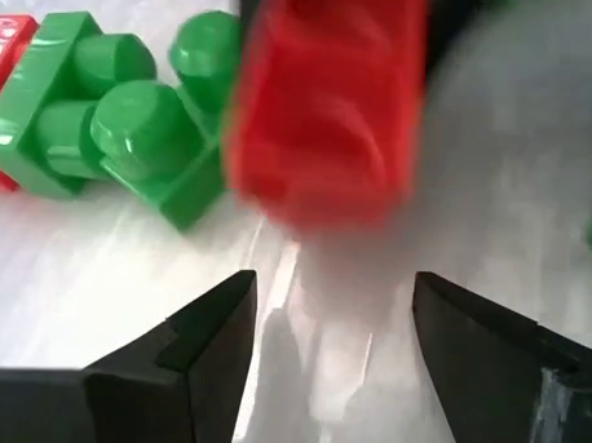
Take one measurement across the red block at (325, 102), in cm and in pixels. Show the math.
Physical size: about 3.5 cm
Endpoints: (237, 96), (418, 109)
Size in the image = sqrt((418 - 237)^2 + (109 - 96)^2) = 181 px
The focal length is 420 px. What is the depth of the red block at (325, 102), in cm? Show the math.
Depth = focal length * physical size / size in the image = 420 * 3.5 / 181 = 8.1 cm
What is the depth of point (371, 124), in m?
0.081
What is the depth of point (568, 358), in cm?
6.1
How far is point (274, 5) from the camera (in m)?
0.087
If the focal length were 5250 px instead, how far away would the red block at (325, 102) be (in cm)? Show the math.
Depth = focal length * physical size / size in the image = 5250 * 3.5 / 181 = 101.5 cm
